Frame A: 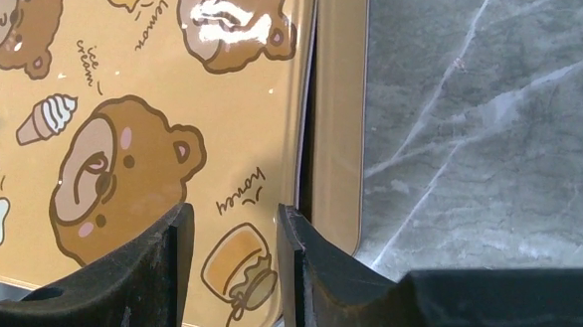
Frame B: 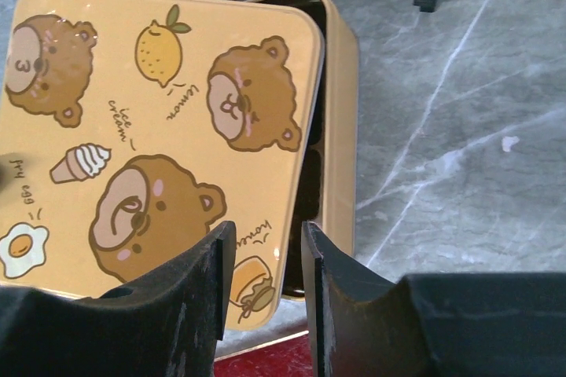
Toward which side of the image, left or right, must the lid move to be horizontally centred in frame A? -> Right
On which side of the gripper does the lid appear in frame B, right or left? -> Left
